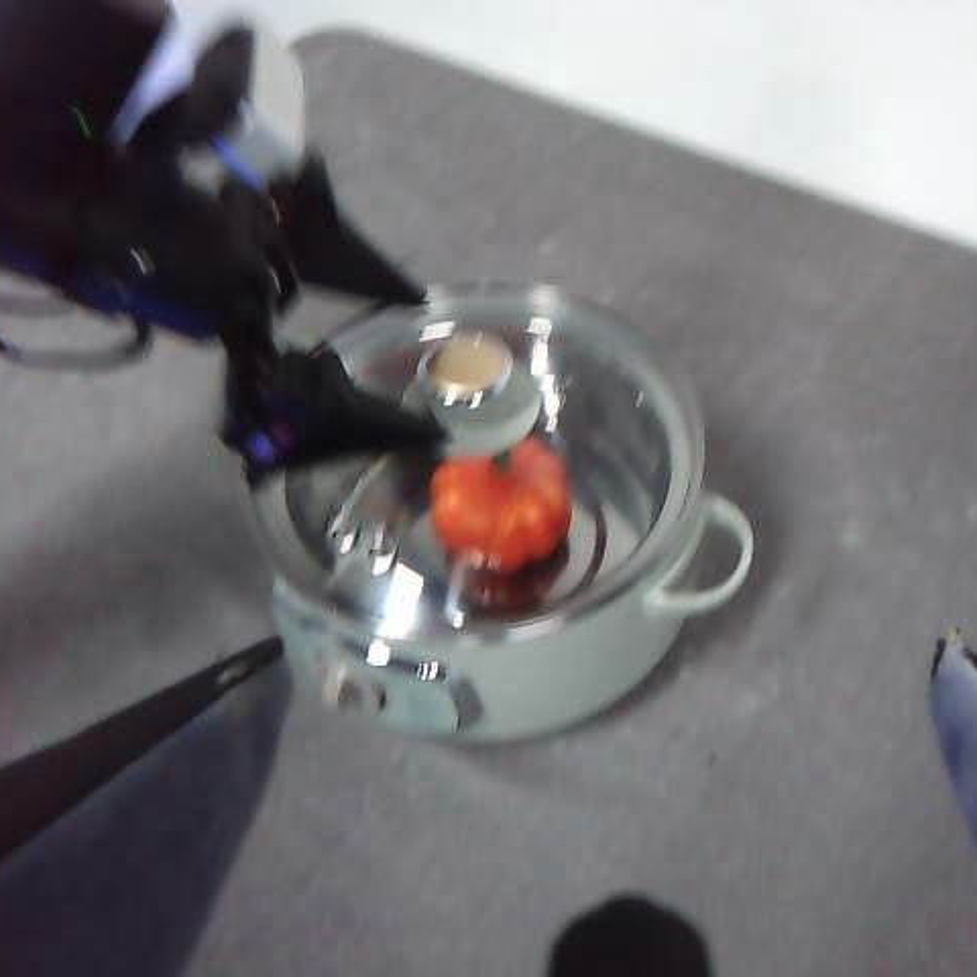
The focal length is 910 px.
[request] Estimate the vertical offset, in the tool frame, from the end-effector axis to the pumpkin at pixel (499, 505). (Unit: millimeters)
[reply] Move the gripper 117 mm down.
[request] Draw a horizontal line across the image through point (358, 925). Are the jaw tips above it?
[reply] Yes.
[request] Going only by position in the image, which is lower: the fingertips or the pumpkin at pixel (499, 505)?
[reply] In the image, the fingertips appear lower than the pumpkin at pixel (499, 505).
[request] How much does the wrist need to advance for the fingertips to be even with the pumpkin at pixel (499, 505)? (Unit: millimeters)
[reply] 342 mm.
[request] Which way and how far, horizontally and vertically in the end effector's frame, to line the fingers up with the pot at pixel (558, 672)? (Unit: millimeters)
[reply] You'd move 27 mm left and 178 mm down.
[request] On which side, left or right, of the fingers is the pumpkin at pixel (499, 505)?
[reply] I'd say left.
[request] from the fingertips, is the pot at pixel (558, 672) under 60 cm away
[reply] Yes.
